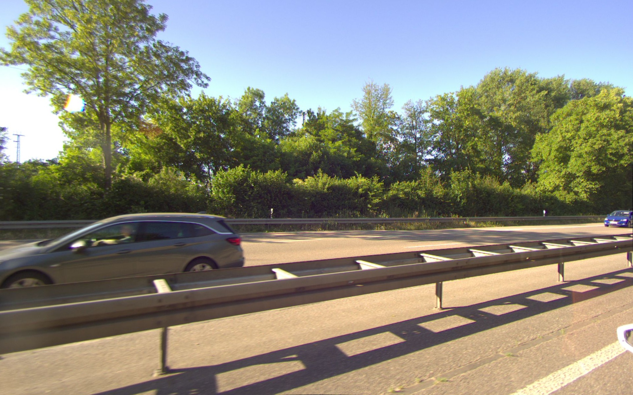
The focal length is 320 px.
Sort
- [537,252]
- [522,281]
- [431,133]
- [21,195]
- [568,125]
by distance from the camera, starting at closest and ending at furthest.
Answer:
[537,252], [522,281], [21,195], [568,125], [431,133]

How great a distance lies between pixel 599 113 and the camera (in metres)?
39.6

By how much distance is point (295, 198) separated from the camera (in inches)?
874

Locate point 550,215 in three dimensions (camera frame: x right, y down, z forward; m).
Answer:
(23.35, 1.49, 32.75)

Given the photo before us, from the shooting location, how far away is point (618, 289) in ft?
19.2

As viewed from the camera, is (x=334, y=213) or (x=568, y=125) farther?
(x=568, y=125)

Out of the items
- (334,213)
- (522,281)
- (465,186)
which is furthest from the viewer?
(465,186)

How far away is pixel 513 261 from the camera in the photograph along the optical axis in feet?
18.8

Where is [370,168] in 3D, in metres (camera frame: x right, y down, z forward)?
(6.42, -3.83, 40.50)

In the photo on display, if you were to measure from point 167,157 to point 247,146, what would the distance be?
26.2 ft

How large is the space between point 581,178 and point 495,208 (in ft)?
67.0

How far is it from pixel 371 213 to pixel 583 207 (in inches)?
1369

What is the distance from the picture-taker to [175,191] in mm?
18406

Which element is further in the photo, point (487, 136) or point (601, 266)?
point (487, 136)

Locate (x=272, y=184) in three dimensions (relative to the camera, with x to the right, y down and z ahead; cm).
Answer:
(-311, -101, 2174)

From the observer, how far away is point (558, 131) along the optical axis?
4275cm

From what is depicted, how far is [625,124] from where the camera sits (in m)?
40.1

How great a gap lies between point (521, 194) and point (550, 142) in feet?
50.1

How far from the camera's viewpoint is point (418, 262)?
5435 mm

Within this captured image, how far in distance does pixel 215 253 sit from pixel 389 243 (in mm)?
8598

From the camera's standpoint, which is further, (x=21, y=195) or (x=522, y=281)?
(x=21, y=195)

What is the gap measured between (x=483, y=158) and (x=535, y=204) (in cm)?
2905

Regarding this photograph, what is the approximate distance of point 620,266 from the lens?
8.54 m
